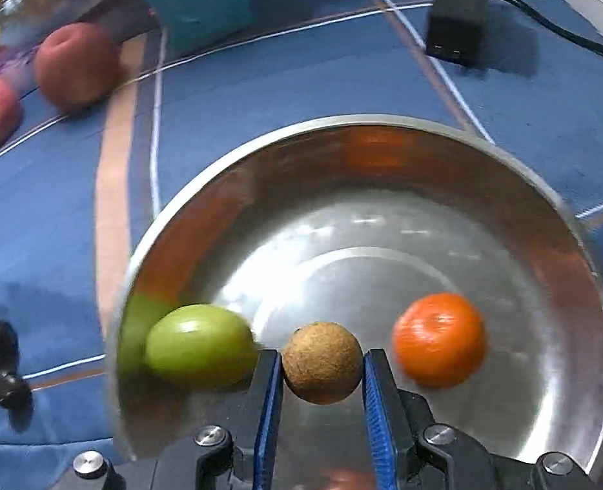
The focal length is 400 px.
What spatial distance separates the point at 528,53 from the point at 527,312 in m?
0.210

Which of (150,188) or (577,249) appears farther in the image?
(150,188)

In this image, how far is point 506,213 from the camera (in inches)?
7.17

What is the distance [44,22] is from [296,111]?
29.9 centimetres

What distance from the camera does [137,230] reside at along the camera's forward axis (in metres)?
0.228

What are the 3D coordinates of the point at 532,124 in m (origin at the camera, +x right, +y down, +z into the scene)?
(0.150, -0.080, 0.219)

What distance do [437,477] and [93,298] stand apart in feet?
0.700

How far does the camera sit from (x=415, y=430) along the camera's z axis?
81 mm

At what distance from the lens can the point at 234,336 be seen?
16.3 centimetres

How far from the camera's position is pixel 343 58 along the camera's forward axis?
0.874 ft

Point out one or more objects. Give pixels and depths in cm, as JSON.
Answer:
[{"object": "black adapter", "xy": [455, 22], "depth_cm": 22.2}, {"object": "bowl", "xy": [565, 216], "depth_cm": 15.7}, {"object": "brown round fruit", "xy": [322, 361], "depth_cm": 10.9}, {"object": "green fruit", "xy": [197, 347], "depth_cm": 16.1}]

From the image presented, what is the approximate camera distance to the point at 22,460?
7.11 inches

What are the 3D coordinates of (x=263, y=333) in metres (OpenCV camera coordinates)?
(-0.019, 0.044, 0.193)

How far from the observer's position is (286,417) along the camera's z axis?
17.5 cm

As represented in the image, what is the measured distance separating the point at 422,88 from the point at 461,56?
4.3cm

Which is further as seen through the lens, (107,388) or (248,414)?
(107,388)

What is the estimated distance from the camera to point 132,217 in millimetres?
232

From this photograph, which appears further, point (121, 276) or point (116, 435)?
point (121, 276)
